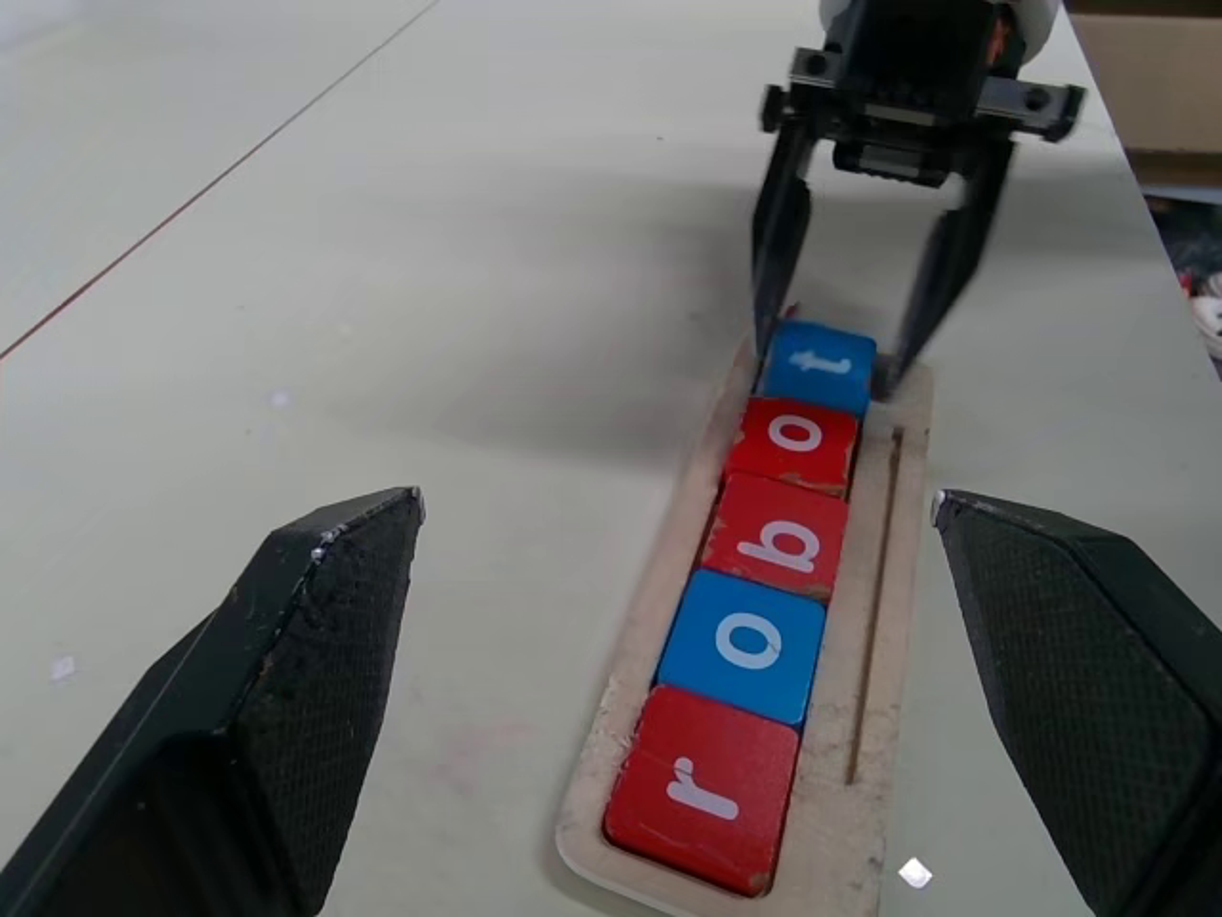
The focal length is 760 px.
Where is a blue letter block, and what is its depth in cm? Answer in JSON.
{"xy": [745, 640], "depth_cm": 16.5}
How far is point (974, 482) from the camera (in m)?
0.206
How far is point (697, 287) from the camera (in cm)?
26.7
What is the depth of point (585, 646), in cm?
17.3
